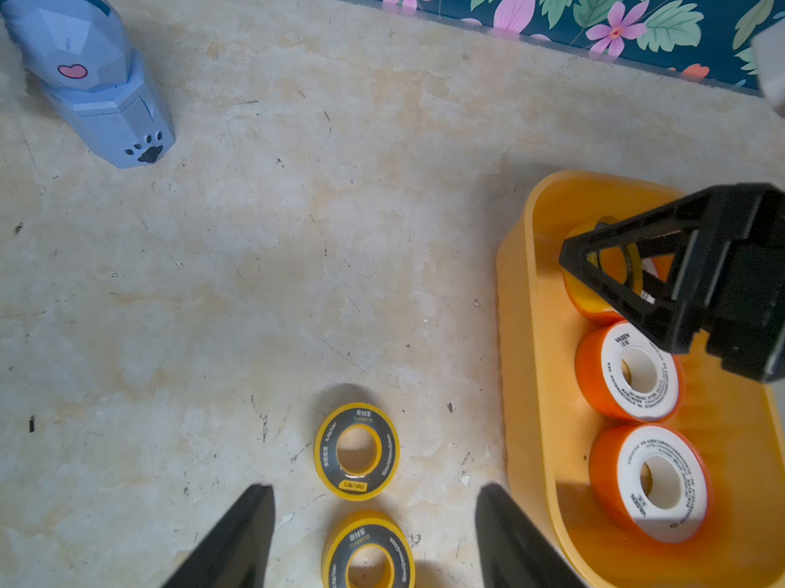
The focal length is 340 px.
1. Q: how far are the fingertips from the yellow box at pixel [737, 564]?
approx. 24.3 centimeters
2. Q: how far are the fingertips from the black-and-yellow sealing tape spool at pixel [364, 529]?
approx. 13.2 centimeters
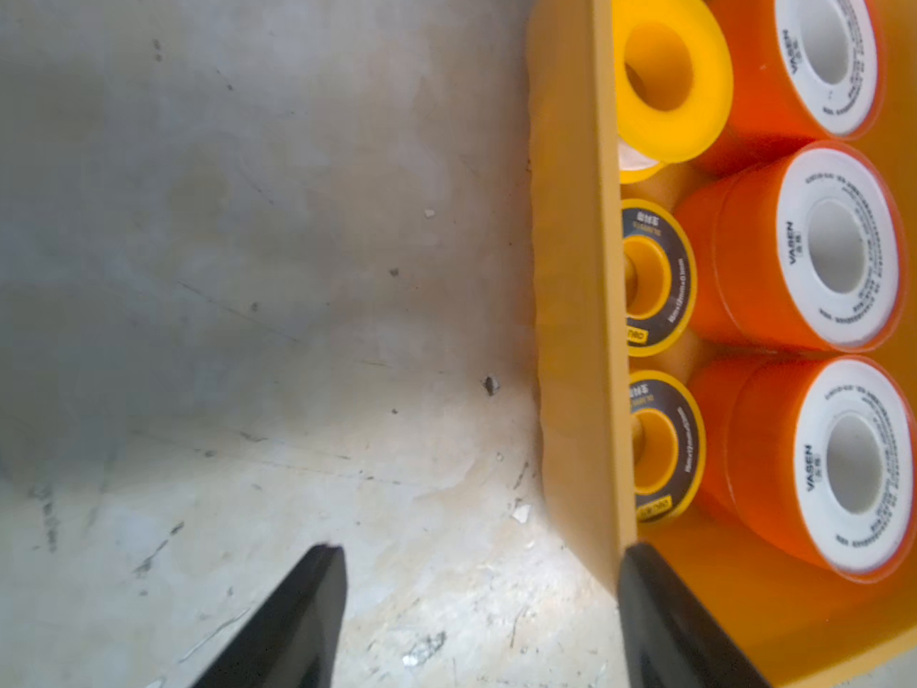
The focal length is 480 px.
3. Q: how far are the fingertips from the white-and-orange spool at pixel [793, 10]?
approx. 19.4 centimeters
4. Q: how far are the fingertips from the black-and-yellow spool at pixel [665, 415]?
approx. 10.4 centimeters
